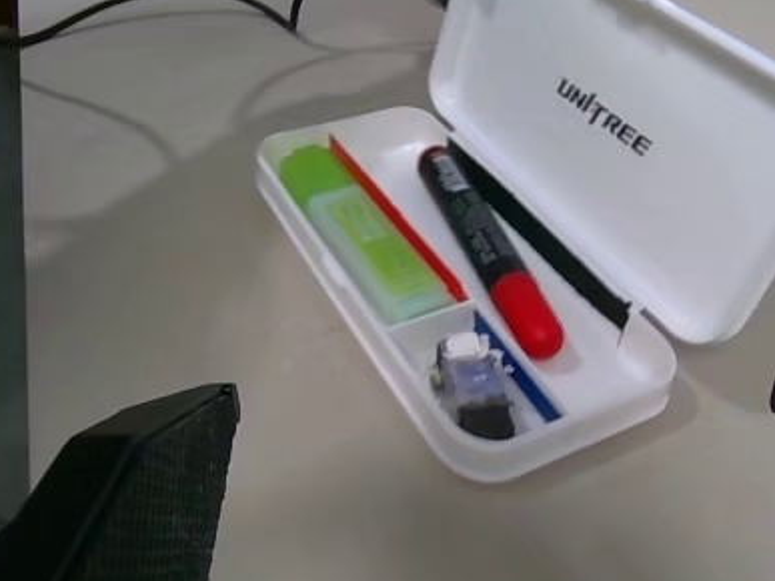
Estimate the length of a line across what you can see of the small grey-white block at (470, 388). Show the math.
True size ≈ 2.3 cm
Edges: (439, 398), (504, 379)
Apparent size = √((504 − 439)² + (398 − 379)²) = 68 px
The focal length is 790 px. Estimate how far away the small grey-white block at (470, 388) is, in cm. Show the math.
Distance = focal length × true size ÷ apparent size = 790 × 2.3 ÷ 68 = 26.7 cm
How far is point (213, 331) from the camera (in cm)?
29.3
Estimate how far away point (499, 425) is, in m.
0.256
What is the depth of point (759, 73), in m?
0.245
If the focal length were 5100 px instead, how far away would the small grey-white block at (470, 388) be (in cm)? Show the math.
Distance = focal length × true size ÷ apparent size = 5100 × 2.3 ÷ 68 = 172.5 cm
